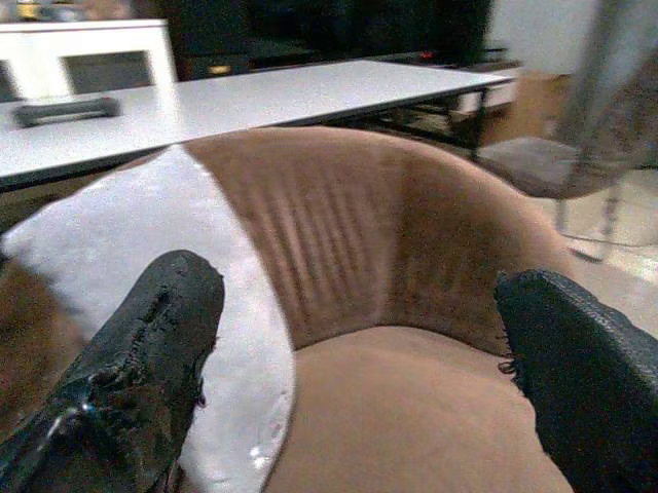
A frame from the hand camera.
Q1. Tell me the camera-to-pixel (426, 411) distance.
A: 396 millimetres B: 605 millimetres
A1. B

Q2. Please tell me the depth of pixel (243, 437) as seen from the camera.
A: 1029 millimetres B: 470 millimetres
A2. B

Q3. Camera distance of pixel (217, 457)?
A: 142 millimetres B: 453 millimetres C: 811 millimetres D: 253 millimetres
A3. B

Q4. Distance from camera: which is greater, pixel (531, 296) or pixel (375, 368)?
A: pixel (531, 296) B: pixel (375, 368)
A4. B

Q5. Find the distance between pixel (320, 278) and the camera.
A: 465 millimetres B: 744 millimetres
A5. B

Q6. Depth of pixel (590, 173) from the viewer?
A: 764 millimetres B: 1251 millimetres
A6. B

